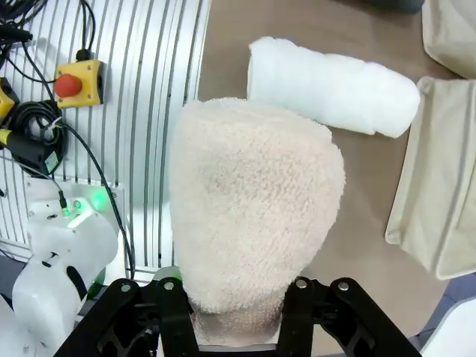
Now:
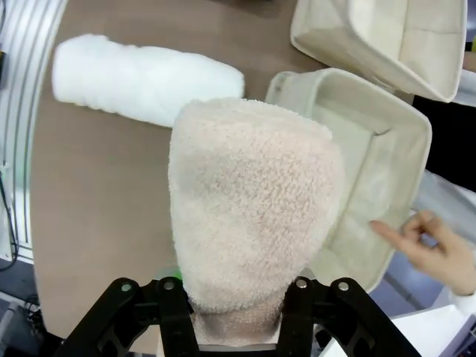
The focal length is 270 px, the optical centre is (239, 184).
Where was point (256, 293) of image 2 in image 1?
moved
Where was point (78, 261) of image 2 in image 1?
hidden
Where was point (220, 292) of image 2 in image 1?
moved
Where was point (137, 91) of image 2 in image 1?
[342, 99]
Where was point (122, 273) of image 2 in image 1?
hidden
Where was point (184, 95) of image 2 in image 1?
[381, 103]
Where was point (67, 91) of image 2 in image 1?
[266, 96]
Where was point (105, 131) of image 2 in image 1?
hidden
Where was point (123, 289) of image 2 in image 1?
on the gripper
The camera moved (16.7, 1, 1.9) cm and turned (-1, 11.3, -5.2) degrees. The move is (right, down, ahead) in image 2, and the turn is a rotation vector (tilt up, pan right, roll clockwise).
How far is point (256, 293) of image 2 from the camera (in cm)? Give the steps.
Same point in image 1: it moved, so can't triangulate
Depth ≈ 9.8 cm
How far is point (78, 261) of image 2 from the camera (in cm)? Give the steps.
Same point in image 1: hidden, so can't triangulate
Depth ≈ 36.8 cm
